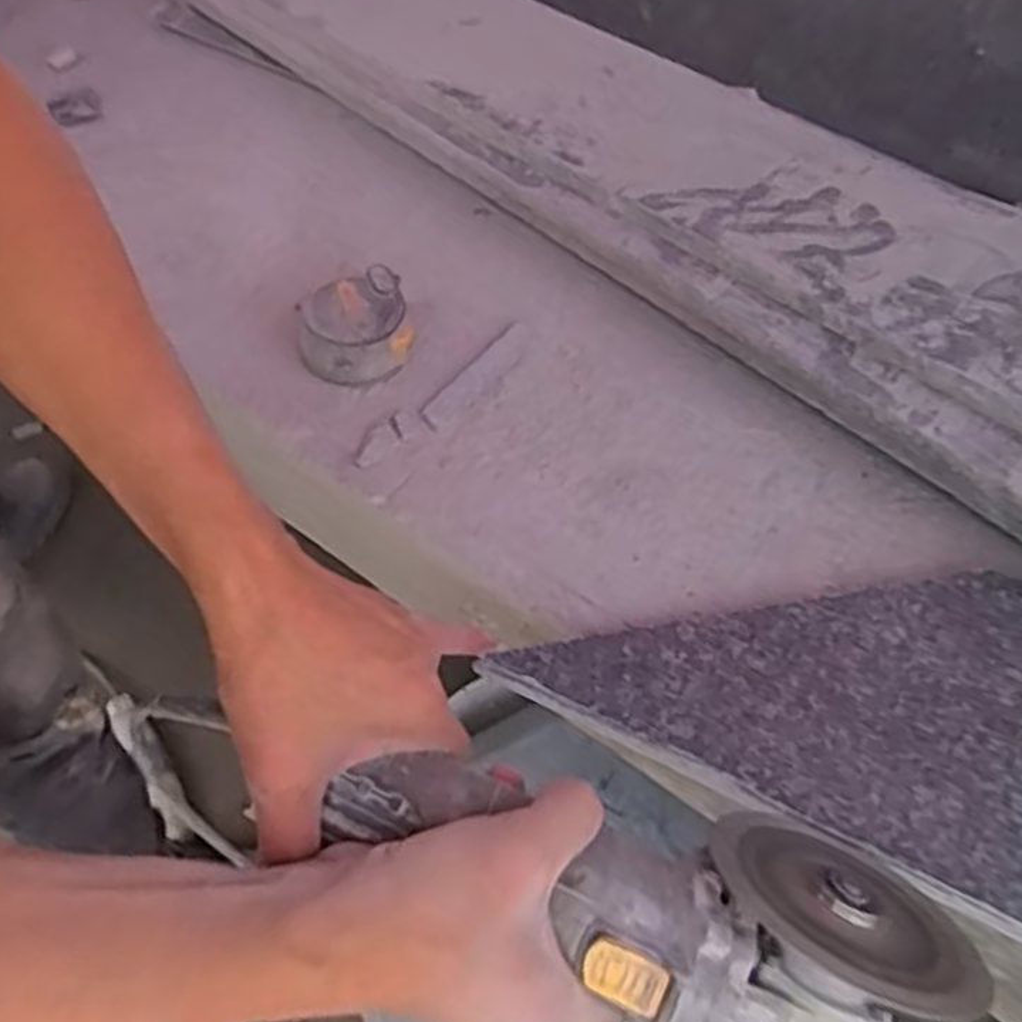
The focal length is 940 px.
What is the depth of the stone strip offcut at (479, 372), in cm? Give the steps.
Opposite edges: (428, 428), (526, 332)
Physical size ≈ 9.1 cm
Size in the image = sqrt((526 - 428)^2 + (428 - 332)^2) = 137 px
Distance = focal length * physical size / size in the image = 940 * 9.1 / 137 = 62.4 cm
